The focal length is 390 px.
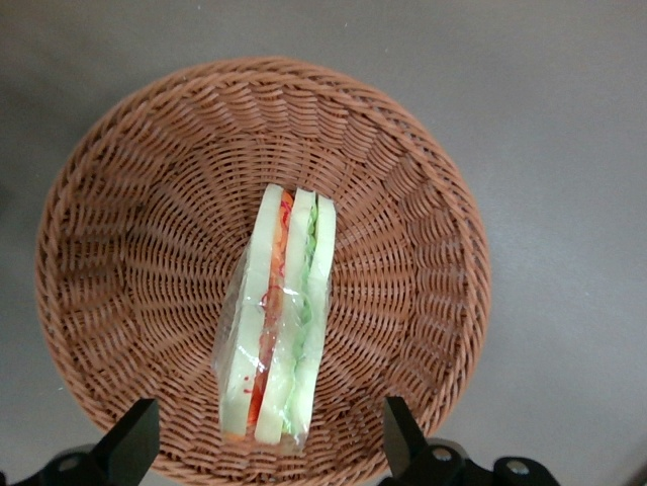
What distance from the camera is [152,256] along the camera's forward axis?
0.950 feet

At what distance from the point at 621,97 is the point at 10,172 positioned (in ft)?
1.484

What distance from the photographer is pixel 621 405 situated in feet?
1.043

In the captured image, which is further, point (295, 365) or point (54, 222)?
point (54, 222)

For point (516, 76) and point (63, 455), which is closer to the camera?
point (63, 455)

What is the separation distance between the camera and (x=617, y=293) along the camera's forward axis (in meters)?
0.304

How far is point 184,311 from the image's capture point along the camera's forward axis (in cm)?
29.5

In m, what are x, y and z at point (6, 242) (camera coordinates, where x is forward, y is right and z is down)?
(0.298, -0.245, -0.004)

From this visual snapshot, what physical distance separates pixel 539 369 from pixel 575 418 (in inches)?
2.14

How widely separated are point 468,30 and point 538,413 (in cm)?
30.2

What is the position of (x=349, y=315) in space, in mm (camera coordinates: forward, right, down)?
(290, 17, 50)

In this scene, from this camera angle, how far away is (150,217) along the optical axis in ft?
0.936

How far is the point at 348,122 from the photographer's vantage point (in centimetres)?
24.8

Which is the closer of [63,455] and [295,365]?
[63,455]

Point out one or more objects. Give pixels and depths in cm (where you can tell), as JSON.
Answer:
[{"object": "clear film wrap", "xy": [235, 315]}, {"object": "basket", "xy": [122, 224], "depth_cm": 28.0}]

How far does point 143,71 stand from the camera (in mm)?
280

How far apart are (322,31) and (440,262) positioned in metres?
0.182

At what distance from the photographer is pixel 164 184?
0.282 meters
